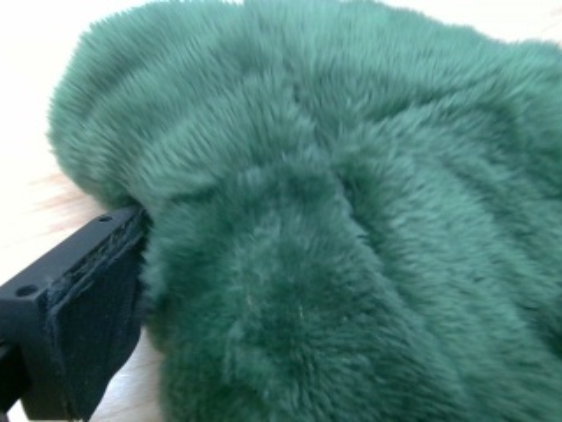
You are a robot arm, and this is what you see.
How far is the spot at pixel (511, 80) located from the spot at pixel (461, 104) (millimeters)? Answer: 14
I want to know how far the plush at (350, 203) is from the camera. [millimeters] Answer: 69
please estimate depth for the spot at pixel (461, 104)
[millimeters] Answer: 76
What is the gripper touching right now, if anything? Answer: It seems to touch the green furry item
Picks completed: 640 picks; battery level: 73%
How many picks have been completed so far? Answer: 640 picks
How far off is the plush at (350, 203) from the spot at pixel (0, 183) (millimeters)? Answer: 113
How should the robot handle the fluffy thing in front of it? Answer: Pinch a fold gently, without tugging the fur
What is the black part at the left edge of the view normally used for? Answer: It looks like a gripper finger, which is used for grasping and holding objects.
